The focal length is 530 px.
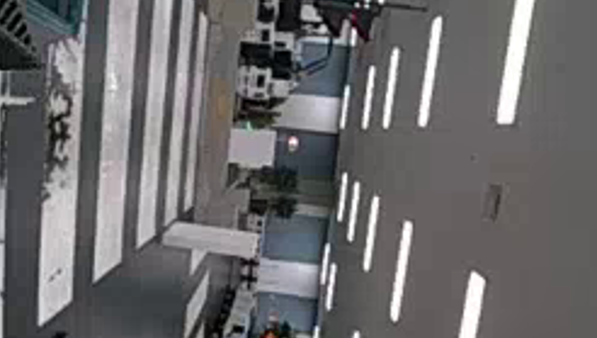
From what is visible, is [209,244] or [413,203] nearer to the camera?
[209,244]

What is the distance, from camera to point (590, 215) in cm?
290.4

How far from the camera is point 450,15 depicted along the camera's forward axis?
599.2 centimetres

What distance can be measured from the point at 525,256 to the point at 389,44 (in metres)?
6.225

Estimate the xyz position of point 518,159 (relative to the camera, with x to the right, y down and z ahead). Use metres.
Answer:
(1.488, -0.058, 3.848)

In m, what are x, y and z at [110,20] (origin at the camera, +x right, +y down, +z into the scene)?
(-1.089, -0.856, 2.979)

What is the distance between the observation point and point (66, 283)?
8.755 ft

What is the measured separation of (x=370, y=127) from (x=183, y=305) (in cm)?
524.9

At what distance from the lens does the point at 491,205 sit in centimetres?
414.7

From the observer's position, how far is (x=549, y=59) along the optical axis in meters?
3.629

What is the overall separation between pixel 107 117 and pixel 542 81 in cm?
278.8

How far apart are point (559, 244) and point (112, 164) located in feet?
8.855

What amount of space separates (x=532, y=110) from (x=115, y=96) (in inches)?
107.50

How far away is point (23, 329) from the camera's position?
86.75 inches

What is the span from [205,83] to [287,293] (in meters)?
9.336

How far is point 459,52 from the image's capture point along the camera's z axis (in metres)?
5.509

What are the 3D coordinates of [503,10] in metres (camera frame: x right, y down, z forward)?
(1.607, -1.251, 4.529)

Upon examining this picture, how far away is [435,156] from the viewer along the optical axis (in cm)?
589.1

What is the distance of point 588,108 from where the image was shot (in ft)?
10.109

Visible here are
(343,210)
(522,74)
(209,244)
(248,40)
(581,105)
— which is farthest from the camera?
(343,210)

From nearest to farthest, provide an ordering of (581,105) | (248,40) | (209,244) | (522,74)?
(581,105) → (522,74) → (209,244) → (248,40)

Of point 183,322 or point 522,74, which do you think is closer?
point 522,74

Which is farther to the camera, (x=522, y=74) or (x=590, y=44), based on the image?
(x=522, y=74)
